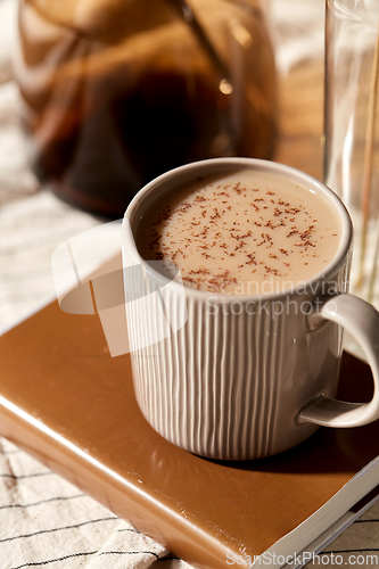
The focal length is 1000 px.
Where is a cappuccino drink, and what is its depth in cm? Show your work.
Location: (242, 233)
Edges: (138, 231), (340, 236)
Size in pixels = sqrt((340 - 138)^2 + (236 - 231)^2) = 202 px
Actual size ≈ 7.5 cm
Depth = focal length * actual size / size in pixels = 1000 * 7.5 / 202 = 37.1 cm
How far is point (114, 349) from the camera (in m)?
0.44
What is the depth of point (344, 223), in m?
0.36
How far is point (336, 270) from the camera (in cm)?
34.7
